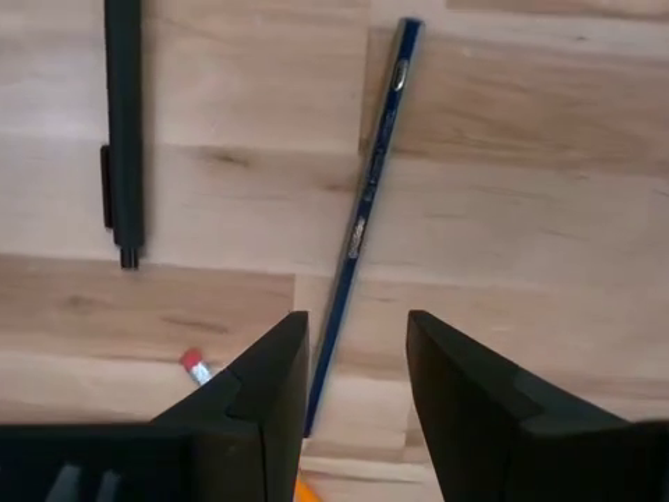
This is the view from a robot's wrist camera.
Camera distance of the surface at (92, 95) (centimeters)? Around 14.1 centimeters
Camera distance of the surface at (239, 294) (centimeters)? Around 16.8 centimeters
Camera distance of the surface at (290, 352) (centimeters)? Around 8.0 centimeters
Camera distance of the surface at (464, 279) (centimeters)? Around 16.5 centimeters
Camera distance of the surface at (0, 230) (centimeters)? Around 15.9 centimeters
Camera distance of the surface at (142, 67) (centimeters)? Around 13.8 centimeters
